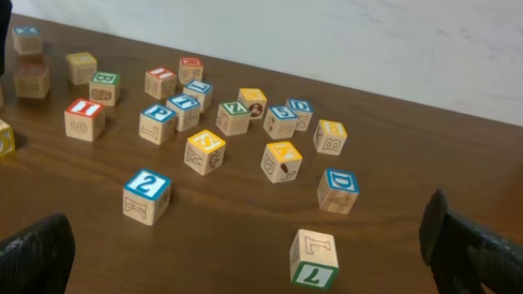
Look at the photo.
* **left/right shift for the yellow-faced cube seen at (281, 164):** 3.7cm right
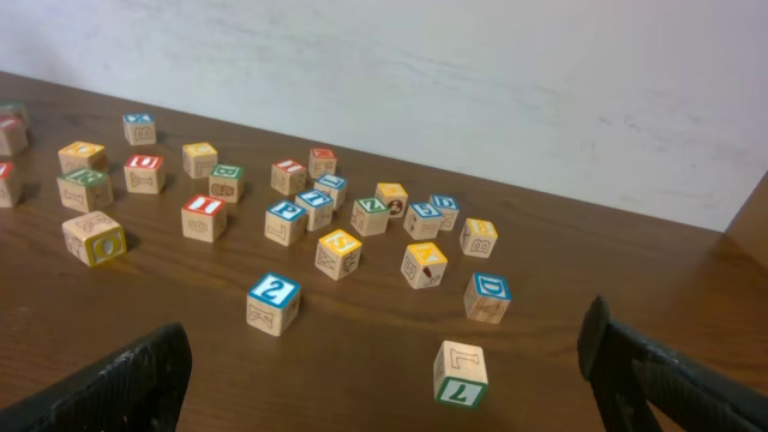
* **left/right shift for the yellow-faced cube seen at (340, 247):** 3.7cm left
